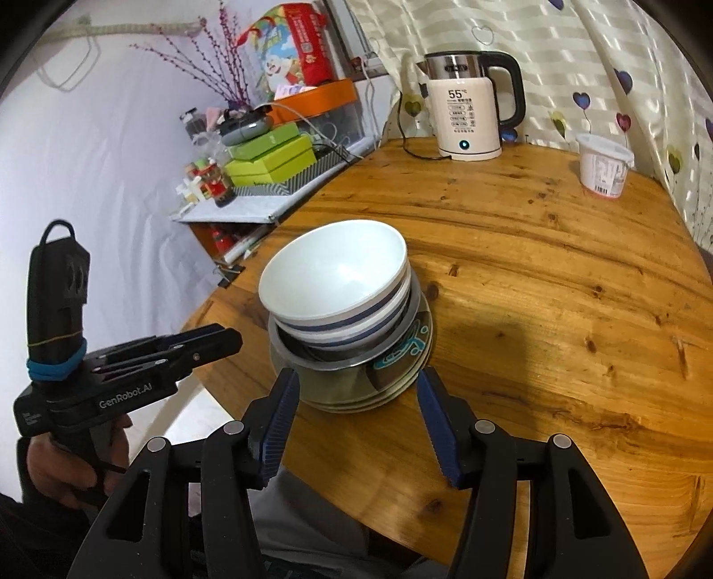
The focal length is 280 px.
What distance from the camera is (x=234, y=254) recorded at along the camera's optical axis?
1.005 meters

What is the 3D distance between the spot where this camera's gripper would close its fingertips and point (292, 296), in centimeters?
9.8

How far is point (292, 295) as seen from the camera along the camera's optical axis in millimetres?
205

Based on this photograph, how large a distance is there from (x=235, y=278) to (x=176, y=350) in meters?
0.301

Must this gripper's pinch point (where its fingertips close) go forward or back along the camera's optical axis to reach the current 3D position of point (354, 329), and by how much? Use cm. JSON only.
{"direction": "forward", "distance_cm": 4.0}

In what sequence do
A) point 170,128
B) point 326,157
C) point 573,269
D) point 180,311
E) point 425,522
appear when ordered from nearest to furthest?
point 425,522
point 573,269
point 326,157
point 170,128
point 180,311

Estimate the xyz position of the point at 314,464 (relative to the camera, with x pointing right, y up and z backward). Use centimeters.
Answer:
(-3.4, -13.4, -19.6)

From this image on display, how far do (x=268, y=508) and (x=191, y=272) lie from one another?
110.7 cm

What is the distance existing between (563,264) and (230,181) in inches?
34.18

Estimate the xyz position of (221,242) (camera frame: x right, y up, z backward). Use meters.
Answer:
(-0.564, 0.252, -1.033)

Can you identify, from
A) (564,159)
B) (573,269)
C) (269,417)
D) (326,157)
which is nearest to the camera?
(269,417)

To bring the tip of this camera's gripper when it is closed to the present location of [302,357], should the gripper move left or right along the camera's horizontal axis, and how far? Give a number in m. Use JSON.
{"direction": "left", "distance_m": 0.040}

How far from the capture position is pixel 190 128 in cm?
81.6

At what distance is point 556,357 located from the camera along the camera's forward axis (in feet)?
0.618

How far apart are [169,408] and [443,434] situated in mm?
1498

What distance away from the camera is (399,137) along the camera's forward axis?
26.82 inches

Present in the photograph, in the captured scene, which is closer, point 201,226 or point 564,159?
point 564,159

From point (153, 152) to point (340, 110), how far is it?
77.2cm

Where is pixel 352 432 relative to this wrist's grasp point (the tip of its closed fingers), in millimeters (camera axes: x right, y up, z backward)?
(-4, -70, -79)

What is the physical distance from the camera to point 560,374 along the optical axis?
0.585 ft

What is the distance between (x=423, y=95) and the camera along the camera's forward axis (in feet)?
1.806

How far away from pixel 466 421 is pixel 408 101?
0.829 m

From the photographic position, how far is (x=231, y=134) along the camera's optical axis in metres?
0.548

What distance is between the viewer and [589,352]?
17.7 centimetres

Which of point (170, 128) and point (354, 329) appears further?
point (170, 128)

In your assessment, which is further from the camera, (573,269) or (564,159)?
(564,159)

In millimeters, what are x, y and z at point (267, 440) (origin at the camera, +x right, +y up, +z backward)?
(-27, -42, -74)
